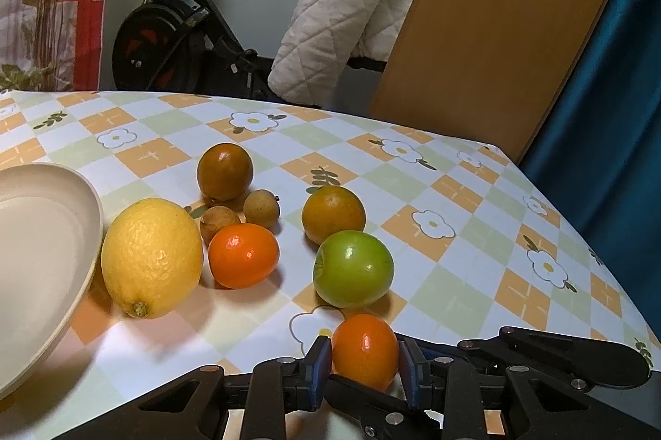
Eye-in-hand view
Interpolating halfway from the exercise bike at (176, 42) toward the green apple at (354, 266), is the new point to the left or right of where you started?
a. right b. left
a

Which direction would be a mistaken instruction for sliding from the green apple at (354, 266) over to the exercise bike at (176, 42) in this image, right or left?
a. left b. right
b

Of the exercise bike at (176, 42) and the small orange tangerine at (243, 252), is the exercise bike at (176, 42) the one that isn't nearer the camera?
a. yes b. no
a

